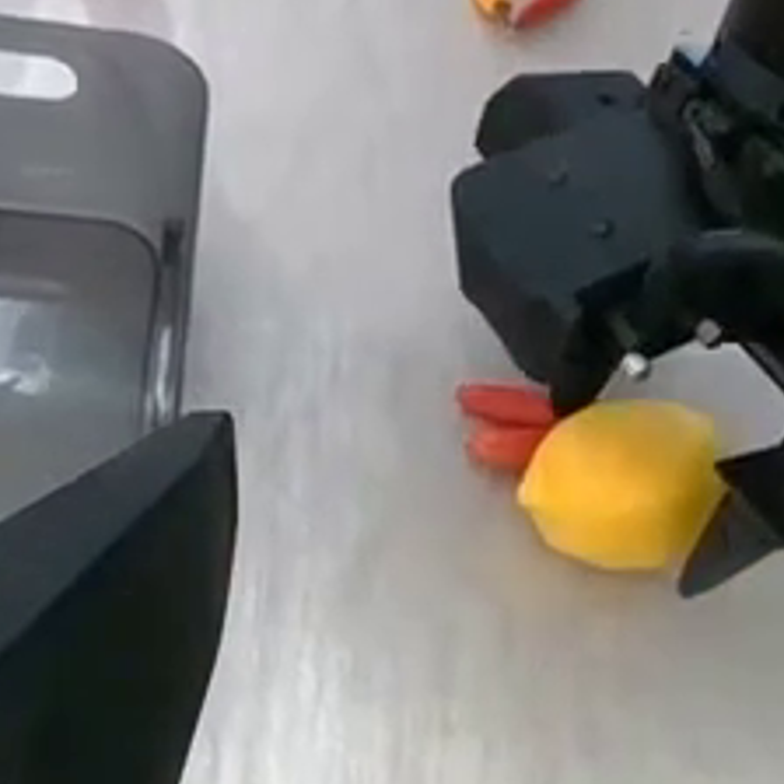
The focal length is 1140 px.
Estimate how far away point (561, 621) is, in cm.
35.0
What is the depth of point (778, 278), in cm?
26.6
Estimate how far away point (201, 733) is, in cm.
30.9
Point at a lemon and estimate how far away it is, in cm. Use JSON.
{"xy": [617, 495], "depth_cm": 33.2}
